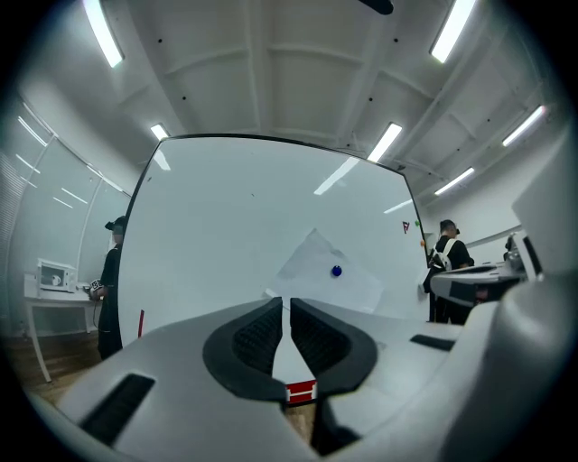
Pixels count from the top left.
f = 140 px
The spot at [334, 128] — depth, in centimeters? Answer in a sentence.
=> The estimated depth of the spot at [334, 128] from the camera is 227.0 cm.
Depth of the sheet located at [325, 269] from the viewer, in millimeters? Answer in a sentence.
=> The sheet located at [325, 269] appears at a camera distance of 374 mm.
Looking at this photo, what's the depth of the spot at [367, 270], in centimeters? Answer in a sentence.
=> The estimated depth of the spot at [367, 270] from the camera is 39.9 cm.
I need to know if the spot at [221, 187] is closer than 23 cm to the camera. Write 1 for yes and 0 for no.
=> 0
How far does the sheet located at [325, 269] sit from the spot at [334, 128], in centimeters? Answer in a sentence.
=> The 3D distance between the spot at [334, 128] and the sheet located at [325, 269] comes to 298.8 cm.
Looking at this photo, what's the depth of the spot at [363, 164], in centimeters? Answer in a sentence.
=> From where the picture was taken, the spot at [363, 164] is about 55.8 cm away.
